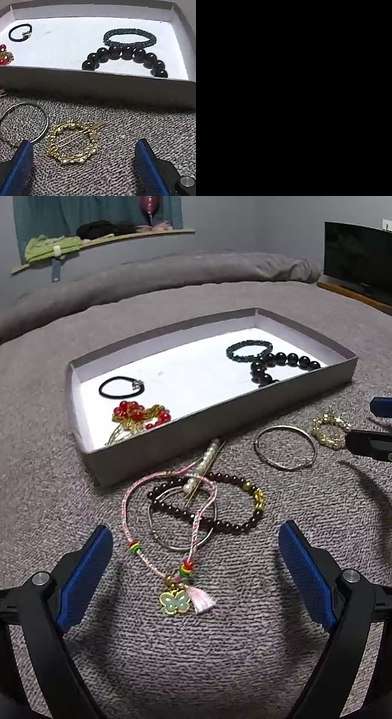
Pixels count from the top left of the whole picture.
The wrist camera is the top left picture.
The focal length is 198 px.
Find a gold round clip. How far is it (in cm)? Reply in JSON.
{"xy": [73, 143], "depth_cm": 14.6}
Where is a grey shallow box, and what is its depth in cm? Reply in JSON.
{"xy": [72, 80], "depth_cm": 16.5}
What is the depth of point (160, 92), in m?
0.152
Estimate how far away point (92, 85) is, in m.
0.164
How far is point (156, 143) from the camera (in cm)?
13.8
